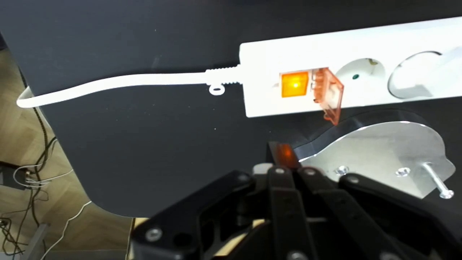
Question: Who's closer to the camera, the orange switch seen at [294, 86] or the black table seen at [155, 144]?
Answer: The orange switch

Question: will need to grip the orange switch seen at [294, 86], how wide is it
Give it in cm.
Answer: 2.0 cm

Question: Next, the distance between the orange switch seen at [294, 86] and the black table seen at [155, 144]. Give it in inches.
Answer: 6.6 in

